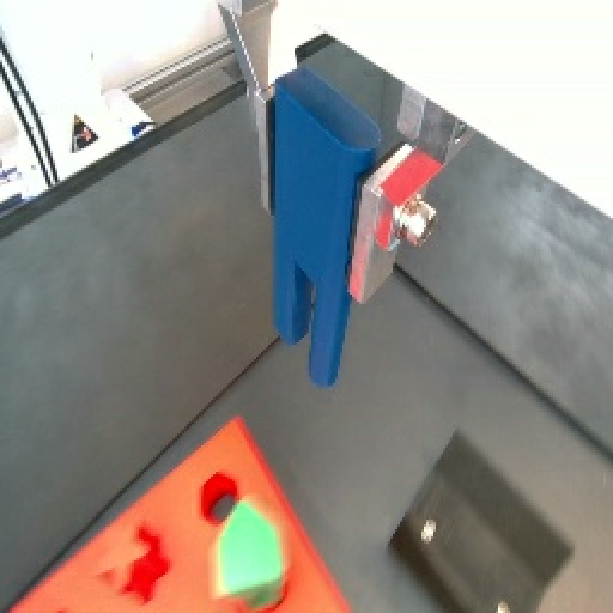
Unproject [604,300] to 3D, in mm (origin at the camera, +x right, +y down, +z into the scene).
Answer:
(333, -7, 405)

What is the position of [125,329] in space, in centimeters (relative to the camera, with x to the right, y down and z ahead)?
(-17.4, 1.5, 37.4)

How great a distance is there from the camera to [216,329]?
423 mm

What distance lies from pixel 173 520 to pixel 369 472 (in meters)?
0.20

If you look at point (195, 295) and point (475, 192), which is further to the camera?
point (475, 192)

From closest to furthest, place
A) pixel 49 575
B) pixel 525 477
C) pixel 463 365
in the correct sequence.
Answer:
pixel 49 575 < pixel 525 477 < pixel 463 365

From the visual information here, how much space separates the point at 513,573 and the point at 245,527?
10.81 inches

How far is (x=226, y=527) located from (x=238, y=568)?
19 mm

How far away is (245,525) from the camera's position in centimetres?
22.6

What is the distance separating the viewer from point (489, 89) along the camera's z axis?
0.226 ft

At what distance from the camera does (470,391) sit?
44.1 cm

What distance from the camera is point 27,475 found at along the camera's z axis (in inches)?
13.12

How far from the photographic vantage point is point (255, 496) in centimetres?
33.3

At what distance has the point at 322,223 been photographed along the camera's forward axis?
5.07 inches

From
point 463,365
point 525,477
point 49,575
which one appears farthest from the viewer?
point 463,365

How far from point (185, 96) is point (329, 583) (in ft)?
2.53

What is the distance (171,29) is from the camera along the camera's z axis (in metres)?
0.83

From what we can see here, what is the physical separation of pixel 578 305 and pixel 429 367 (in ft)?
0.55

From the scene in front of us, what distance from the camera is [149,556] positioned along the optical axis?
28.2 cm

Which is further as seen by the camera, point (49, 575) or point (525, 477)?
point (525, 477)

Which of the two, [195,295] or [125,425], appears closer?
[125,425]

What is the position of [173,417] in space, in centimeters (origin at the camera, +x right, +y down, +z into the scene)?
(-13.5, 8.8, 40.2)

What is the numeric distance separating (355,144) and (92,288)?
0.33 m
